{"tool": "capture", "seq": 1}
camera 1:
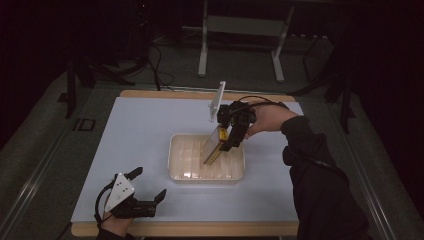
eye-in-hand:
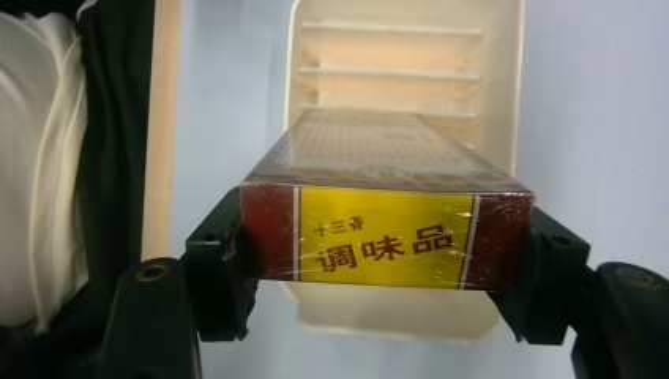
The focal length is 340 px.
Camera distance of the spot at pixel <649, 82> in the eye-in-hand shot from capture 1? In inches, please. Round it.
around 11 in
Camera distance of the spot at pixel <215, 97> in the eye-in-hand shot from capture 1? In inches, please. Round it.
around 12 in
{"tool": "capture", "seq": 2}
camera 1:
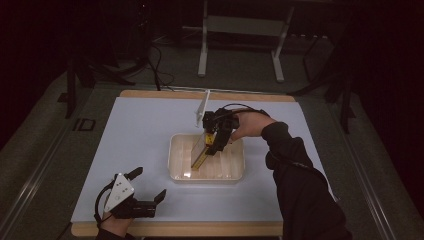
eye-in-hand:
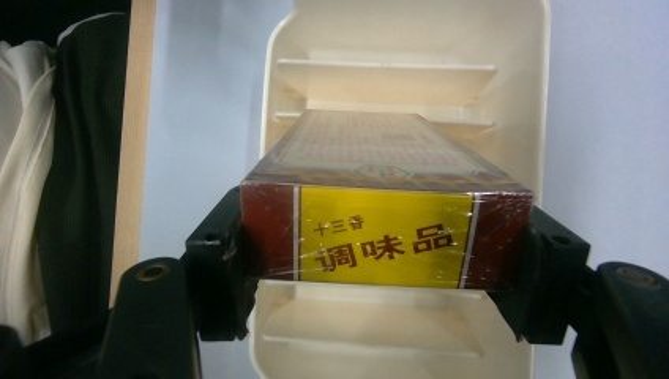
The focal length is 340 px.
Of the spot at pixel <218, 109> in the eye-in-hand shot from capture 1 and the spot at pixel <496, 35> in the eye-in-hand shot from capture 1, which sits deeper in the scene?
the spot at pixel <218, 109> in the eye-in-hand shot from capture 1
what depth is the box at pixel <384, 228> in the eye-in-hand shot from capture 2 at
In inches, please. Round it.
around 3 in
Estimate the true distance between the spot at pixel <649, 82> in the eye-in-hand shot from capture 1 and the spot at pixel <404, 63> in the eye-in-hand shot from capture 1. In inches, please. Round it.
around 8 in
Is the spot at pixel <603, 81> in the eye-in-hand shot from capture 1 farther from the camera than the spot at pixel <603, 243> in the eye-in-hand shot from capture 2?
yes
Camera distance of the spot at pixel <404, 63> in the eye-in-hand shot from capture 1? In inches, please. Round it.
around 11 in
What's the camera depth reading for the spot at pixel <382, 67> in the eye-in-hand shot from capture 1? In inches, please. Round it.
around 11 in
